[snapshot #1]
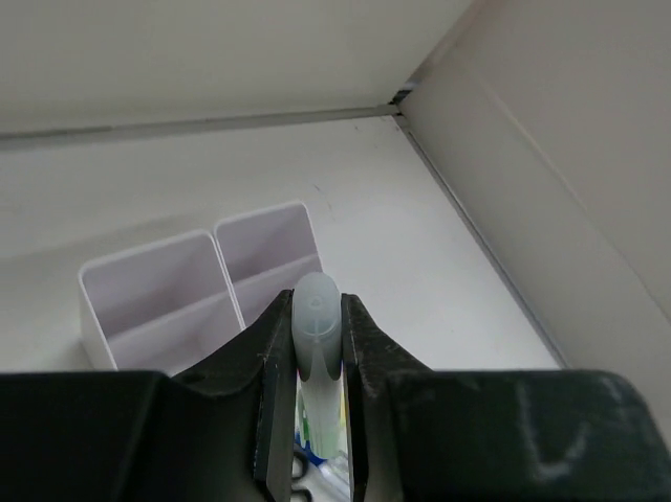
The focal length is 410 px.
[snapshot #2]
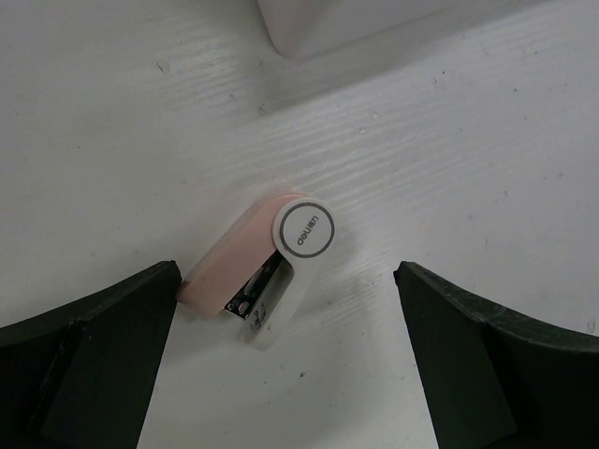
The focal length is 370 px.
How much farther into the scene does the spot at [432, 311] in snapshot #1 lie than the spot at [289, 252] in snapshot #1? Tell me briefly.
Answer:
About 18.2 cm.
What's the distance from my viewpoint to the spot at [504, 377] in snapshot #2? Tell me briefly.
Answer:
Estimated at 7.2 cm.
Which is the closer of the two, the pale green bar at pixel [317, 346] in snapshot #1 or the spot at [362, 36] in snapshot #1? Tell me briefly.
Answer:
Closer: the pale green bar at pixel [317, 346] in snapshot #1
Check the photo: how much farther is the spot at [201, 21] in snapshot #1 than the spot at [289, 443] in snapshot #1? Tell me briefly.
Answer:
About 32.1 cm further away.
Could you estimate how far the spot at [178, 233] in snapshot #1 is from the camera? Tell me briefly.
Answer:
Close to 45.1 cm.
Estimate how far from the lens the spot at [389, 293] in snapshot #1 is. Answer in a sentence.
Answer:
The depth is 56.5 cm.
